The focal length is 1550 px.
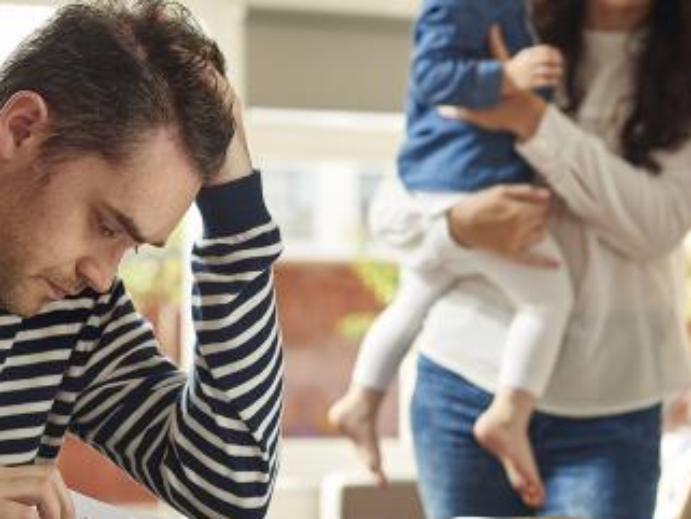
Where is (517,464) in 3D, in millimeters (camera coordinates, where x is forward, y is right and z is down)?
(2196, 240, 286)

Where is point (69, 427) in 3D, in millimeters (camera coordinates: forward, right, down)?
(1568, -279, 170)

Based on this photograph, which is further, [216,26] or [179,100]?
[216,26]

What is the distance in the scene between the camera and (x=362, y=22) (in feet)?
22.3

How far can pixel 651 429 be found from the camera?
226 cm

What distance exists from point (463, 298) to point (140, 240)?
1.12 meters

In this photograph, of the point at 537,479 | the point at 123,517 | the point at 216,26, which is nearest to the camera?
the point at 123,517

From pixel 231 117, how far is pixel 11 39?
17.8 ft

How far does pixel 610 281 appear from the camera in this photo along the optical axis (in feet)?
7.55

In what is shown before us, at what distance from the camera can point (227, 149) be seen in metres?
1.39

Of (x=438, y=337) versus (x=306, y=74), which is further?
(x=306, y=74)

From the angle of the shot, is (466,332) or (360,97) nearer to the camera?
(466,332)

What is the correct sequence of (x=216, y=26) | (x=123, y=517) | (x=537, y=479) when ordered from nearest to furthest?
(x=123, y=517) < (x=537, y=479) < (x=216, y=26)

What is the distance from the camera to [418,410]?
92.1 inches

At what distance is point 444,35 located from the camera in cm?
243

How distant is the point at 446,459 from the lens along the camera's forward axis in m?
2.29

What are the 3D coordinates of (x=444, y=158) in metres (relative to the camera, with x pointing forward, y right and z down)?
(2.42, 0.15, -0.16)

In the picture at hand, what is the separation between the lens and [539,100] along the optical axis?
2242 millimetres

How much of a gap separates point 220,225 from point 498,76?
93 cm

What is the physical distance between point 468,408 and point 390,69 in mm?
4733

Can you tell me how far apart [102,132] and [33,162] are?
7 cm

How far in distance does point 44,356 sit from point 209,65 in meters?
0.32

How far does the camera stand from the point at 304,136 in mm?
7165
